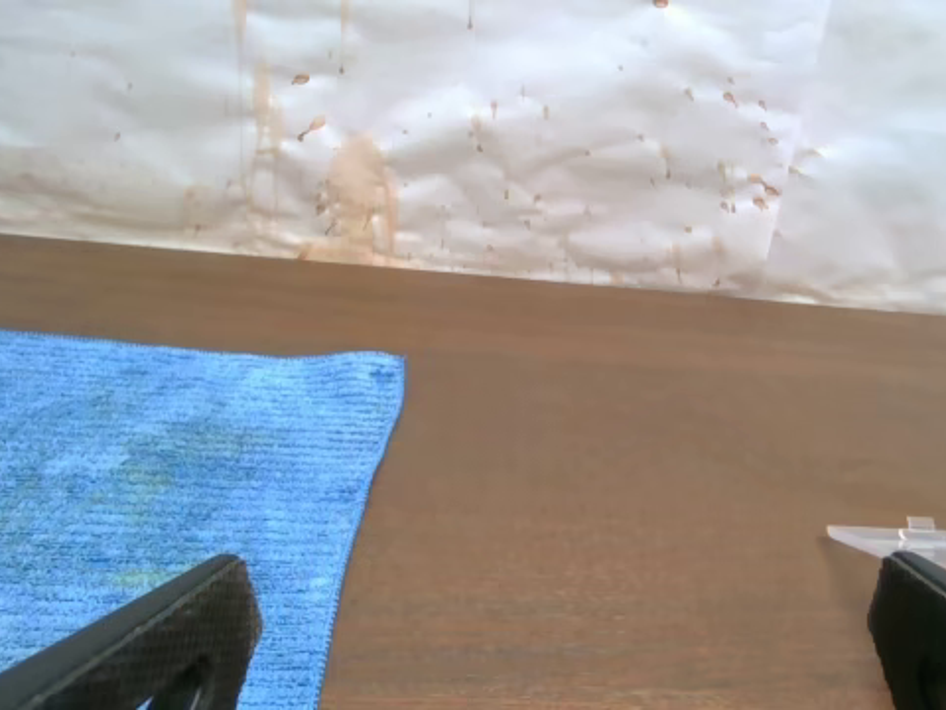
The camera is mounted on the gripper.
so is the cloth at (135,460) left of the tool tip or what yes
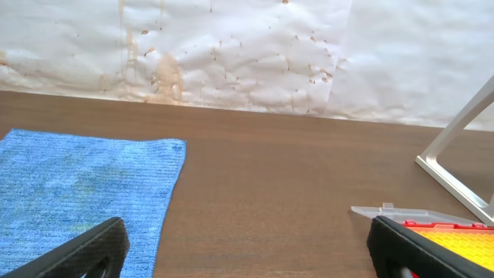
so is the cloth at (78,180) left of the tool tip or what yes
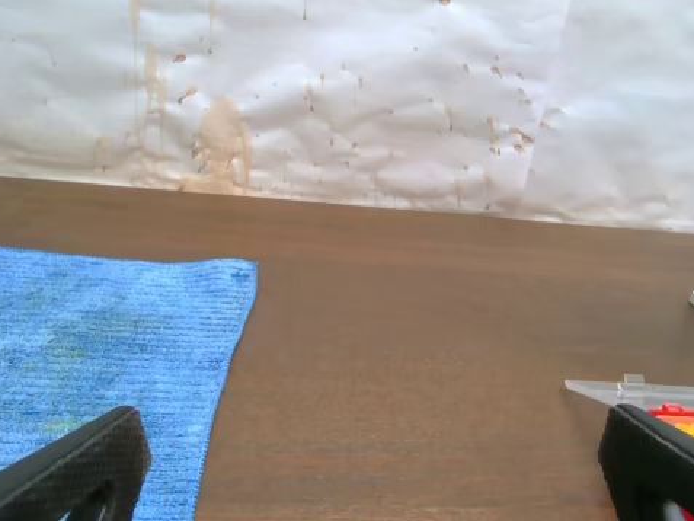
so is the cloth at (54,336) left of the tool tip or what yes
